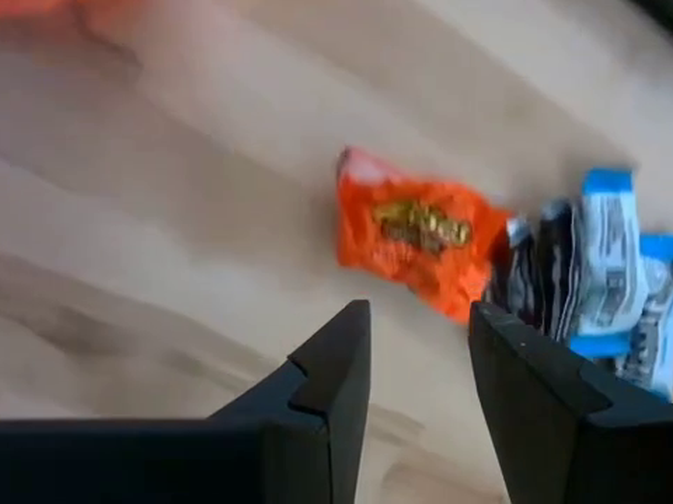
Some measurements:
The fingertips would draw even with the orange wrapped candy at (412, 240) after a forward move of 3.1 in.
